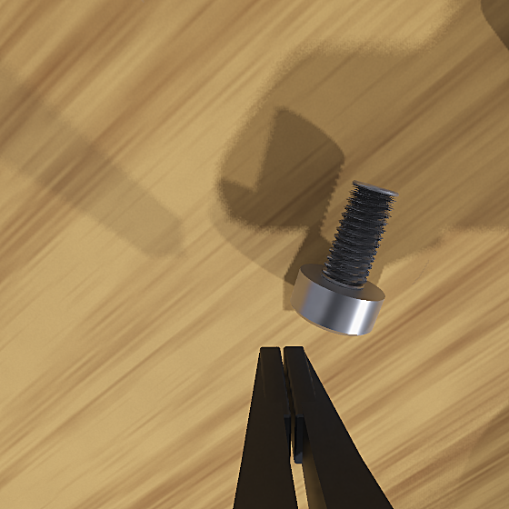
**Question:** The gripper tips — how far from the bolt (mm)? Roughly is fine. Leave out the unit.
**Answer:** 38

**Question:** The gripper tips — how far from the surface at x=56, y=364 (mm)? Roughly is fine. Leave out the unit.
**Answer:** 99

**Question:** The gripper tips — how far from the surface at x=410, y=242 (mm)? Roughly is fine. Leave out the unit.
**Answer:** 68

